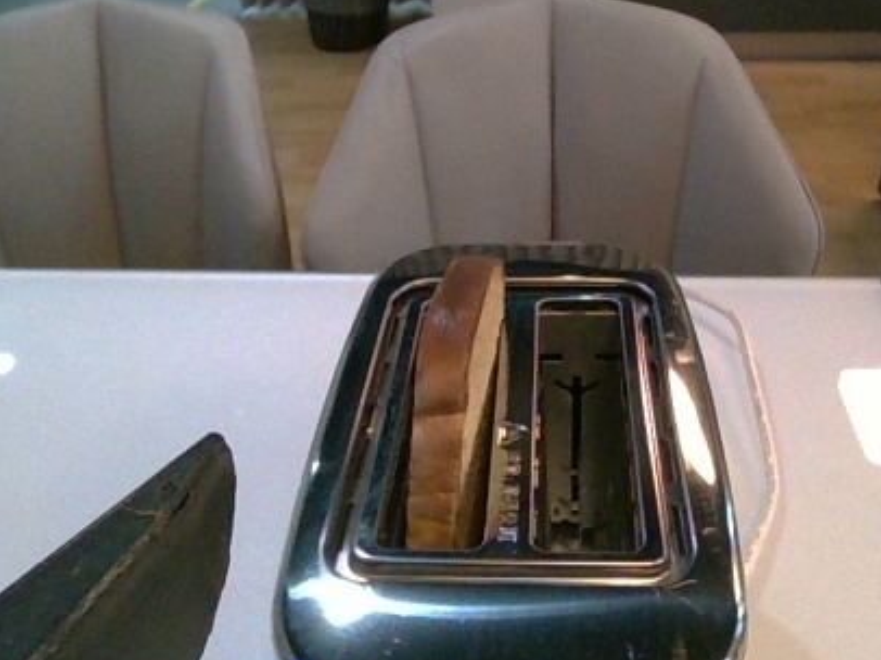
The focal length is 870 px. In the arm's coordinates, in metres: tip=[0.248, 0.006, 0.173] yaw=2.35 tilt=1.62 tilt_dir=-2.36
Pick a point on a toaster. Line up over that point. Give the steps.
Toaster: pixel (524, 658)
Spot straight below the gripper: below the picture
Gap right in the picture ≈ -0.010 m
Gap up in the picture ≈ 0.094 m
Picture right, in the arm's axes = (cos(yaw), sin(yaw)) = (cos(2.35), sin(2.35)) = (-0.703, 0.711)
Picture up, in the arm's axes = (-sin(yaw), cos(yaw)) = (-0.711, -0.703)
Move = gap right · picture right + gap up · picture up = -0.010 · (-0.703, 0.711) + 0.094 · (-0.711, -0.703) = (-0.060, -0.073) m
New position = tip + move = (0.248, 0.006) + (-0.060, -0.073) = (0.188, -0.067) m
Length of the move = √((-0.060)² + (-0.073)²) = 0.094 m
Lined up to begin with (within 0.02 m)? 0.094 ≥ 0.02, so no
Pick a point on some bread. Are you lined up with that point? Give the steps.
Bread: pixel (461, 331)
Spot straight below the gripper: below the picture
Gap right in the picture ≈ -0.031 m
Gap up in the picture ≈ 0.189 m
Picture right, in the arm's axes = (cos(yaw), sin(yaw)) = (cos(2.35), sin(2.35)) = (-0.703, 0.711)
Picture up, in the arm's axes = (-sin(yaw), cos(yaw)) = (-0.711, -0.703)
Move = gap right · picture right + gap up · picture up = -0.031 · (-0.703, 0.711) + 0.189 · (-0.711, -0.703) = (-0.113, -0.155) m
New position = tip + move = (0.248, 0.006) + (-0.113, -0.155) = (0.135, -0.149) m
Length of the move = √((-0.113)² + (-0.155)²) = 0.192 m
Lined up (within 0.02 m)? 0.192 ≥ 0.02, so no
